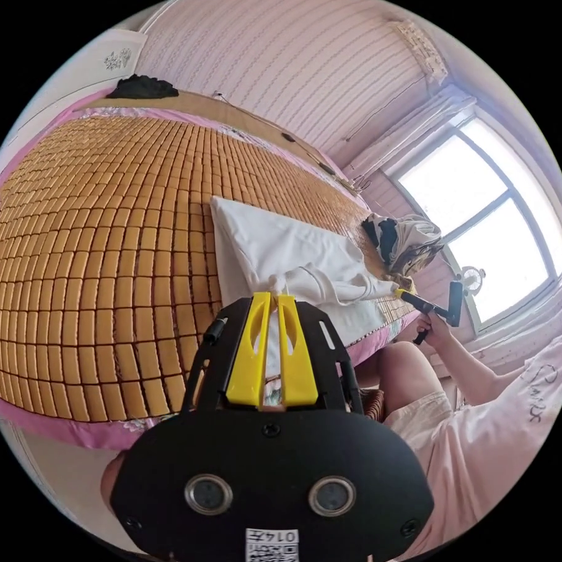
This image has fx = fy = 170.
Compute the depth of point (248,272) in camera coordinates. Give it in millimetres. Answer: 250 mm
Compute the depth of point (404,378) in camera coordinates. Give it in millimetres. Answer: 395 mm
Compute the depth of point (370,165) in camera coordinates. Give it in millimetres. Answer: 1826 mm
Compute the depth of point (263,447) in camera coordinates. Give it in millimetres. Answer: 37 mm
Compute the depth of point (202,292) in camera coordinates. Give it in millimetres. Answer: 230 mm
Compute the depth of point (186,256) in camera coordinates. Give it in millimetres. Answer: 241 mm
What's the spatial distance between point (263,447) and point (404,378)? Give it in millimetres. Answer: 570 mm
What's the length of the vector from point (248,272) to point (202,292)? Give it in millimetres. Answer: 72 mm
